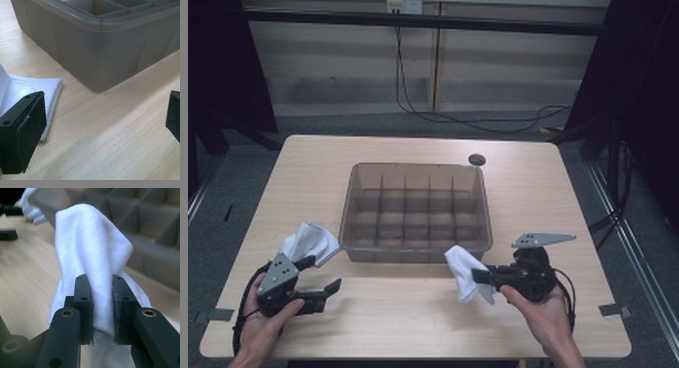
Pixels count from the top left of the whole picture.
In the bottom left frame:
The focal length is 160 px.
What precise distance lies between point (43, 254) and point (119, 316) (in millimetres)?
269

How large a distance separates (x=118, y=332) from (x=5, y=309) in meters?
0.255

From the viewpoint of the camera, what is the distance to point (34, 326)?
9.42 inches

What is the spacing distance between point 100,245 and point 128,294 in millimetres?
33

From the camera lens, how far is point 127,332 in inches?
3.12

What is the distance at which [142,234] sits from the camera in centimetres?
26.1

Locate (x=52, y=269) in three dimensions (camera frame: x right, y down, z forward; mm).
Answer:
(-68, -15, 288)

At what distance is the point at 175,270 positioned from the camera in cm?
15.7

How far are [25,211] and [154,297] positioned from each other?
13.84 inches

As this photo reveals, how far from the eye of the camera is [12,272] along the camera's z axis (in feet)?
1.062

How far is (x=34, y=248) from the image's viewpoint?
33.8 cm

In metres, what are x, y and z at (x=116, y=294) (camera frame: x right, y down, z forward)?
(0.013, 0.009, 0.083)

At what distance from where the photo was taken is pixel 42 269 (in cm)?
29.7

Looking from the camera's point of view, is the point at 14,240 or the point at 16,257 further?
the point at 16,257

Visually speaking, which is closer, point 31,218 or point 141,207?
point 141,207

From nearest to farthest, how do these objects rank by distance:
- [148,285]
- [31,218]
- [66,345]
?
1. [66,345]
2. [148,285]
3. [31,218]

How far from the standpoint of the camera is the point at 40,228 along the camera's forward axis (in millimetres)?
367

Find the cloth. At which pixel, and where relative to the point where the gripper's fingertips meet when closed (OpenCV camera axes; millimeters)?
(90, 255), offset (-4, -19, -19)
